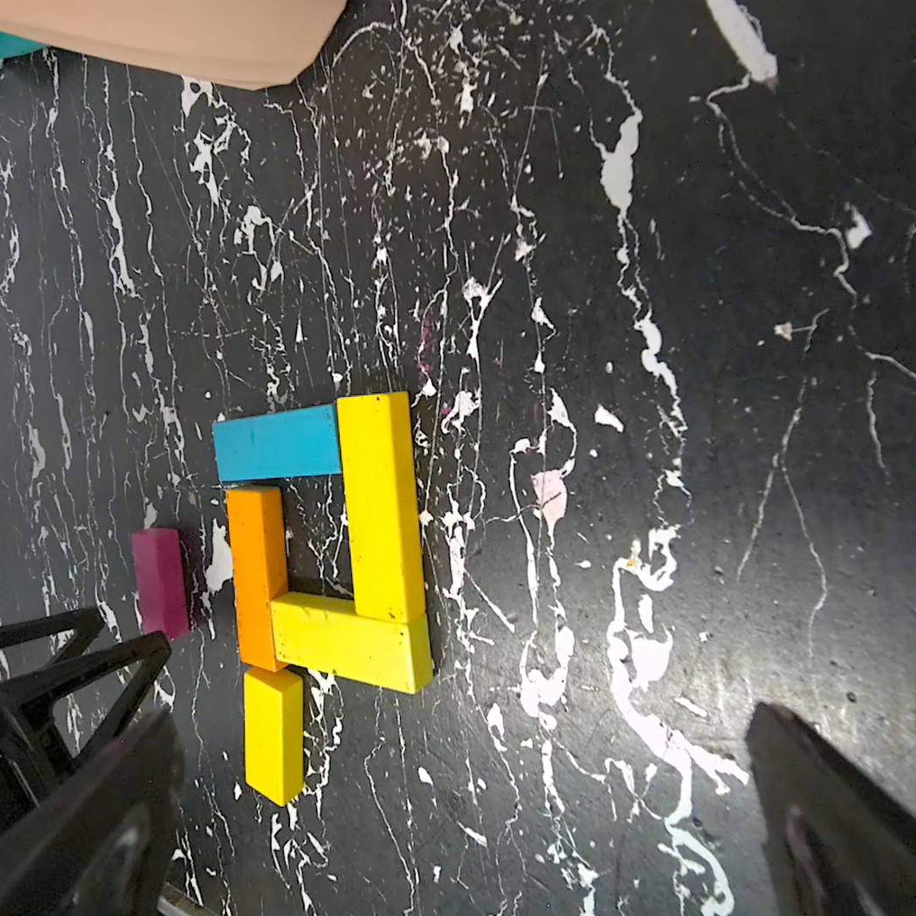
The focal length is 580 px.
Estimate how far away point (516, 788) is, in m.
0.238
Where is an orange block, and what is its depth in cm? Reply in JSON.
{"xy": [255, 502], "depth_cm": 29.2}
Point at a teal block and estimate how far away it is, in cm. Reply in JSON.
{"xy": [284, 445], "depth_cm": 27.6}
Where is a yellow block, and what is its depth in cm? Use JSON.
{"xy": [353, 647], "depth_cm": 26.1}
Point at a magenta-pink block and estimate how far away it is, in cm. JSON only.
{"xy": [158, 557], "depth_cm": 34.6}
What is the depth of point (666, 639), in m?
0.199
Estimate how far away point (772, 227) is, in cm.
17.2
